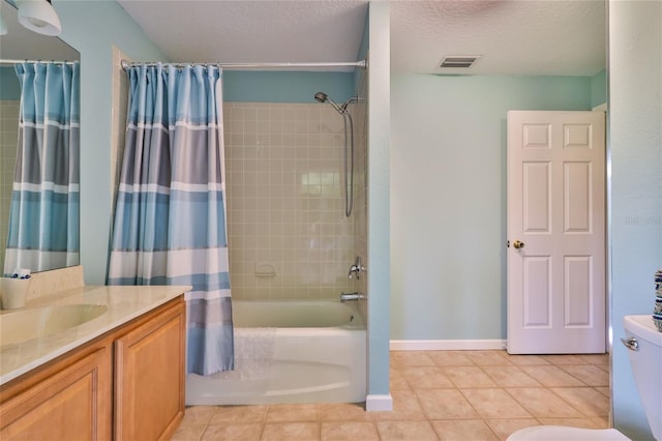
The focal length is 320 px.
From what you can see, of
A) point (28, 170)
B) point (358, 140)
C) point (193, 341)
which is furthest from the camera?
point (358, 140)

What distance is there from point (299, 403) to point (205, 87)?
2008mm

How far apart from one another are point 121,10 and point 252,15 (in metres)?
0.78

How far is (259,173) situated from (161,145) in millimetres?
959

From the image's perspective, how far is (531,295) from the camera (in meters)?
2.72

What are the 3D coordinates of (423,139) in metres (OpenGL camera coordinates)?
(0.81, 0.71, -2.83)

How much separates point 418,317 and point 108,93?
2744mm

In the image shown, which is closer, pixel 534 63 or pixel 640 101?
pixel 640 101

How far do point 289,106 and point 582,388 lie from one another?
9.91ft

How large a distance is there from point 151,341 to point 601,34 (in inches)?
131

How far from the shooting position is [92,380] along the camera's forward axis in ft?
3.37

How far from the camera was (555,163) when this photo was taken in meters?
2.71

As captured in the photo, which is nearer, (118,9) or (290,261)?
(118,9)

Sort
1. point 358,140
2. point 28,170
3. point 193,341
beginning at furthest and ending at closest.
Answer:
1. point 358,140
2. point 193,341
3. point 28,170

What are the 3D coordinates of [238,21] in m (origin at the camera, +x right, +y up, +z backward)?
(-0.60, 1.30, -2.11)

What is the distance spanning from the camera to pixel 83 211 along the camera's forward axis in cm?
169

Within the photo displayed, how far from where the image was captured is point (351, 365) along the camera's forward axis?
6.45ft

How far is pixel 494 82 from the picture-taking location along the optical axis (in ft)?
9.36

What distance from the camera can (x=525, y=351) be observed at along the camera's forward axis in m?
2.71

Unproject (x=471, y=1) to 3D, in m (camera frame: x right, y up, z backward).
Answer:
(0.83, 1.30, -1.92)

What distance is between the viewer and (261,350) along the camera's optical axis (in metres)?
1.97

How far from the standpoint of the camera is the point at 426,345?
283 cm

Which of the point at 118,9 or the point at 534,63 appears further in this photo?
the point at 534,63
